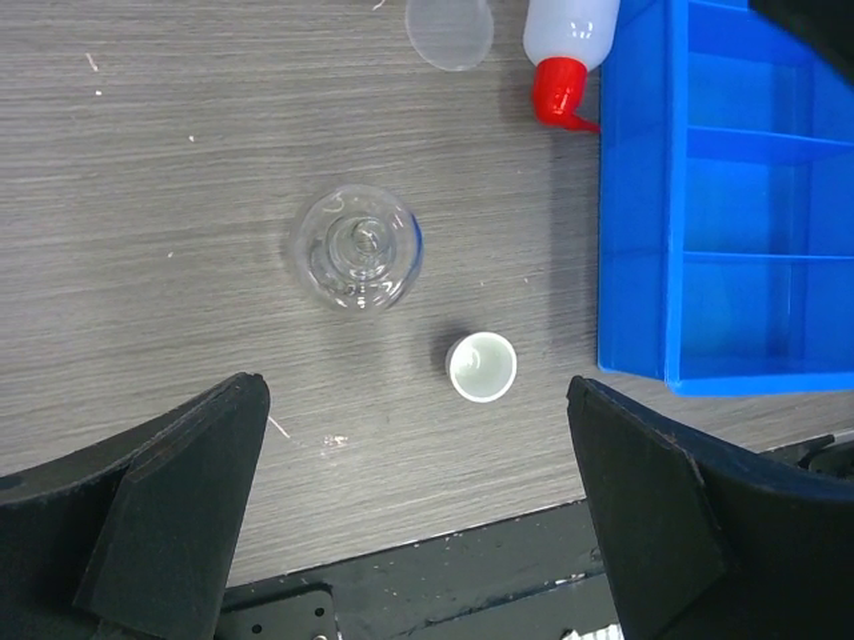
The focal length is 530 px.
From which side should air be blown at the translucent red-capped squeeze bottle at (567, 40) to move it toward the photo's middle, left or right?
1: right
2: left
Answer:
1
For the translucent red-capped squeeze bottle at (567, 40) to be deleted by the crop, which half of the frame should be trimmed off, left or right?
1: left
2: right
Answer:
2
